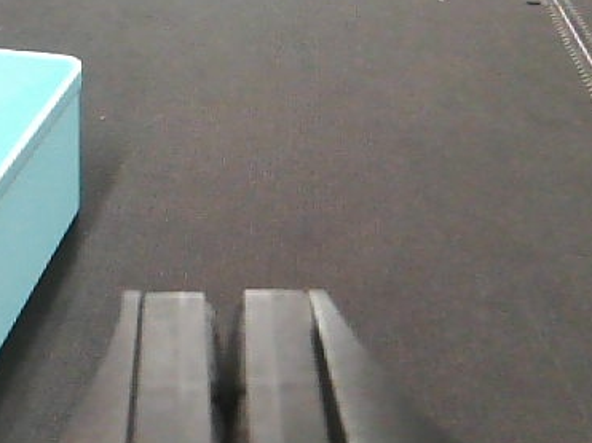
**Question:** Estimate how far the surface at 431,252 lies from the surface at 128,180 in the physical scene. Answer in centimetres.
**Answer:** ~20 centimetres

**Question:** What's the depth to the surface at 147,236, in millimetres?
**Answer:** ~473 millimetres

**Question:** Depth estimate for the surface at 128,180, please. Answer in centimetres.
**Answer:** ~52 centimetres

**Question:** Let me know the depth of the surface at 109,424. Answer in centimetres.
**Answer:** ~9 centimetres

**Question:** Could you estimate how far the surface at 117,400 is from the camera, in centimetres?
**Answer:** ~9 centimetres

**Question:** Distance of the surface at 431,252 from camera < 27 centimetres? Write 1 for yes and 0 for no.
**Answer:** 0

